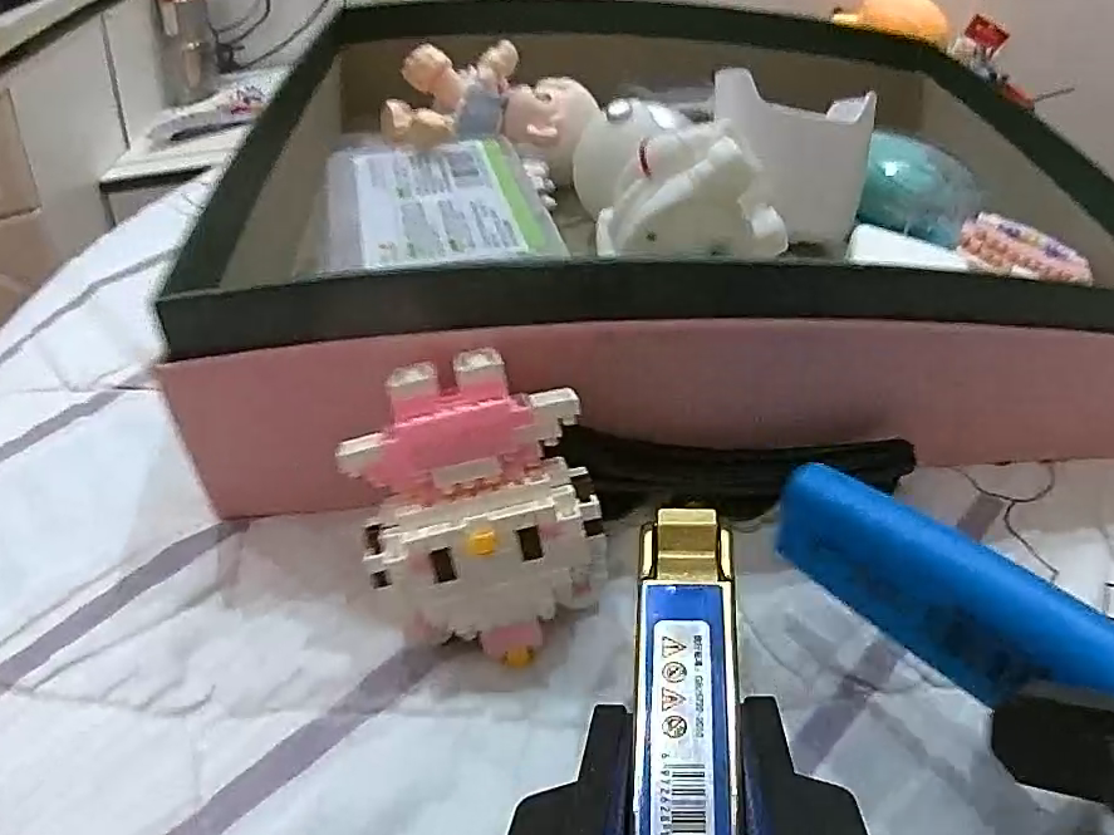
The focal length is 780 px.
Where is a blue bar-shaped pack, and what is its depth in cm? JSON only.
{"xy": [686, 756], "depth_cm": 10.2}
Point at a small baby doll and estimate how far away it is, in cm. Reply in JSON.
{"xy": [474, 96], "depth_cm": 21.1}
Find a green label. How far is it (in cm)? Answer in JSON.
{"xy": [442, 202], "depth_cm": 18.4}
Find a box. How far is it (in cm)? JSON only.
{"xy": [693, 386], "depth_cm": 15.6}
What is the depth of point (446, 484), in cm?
13.0
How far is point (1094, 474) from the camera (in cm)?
20.4
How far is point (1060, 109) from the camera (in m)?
1.204
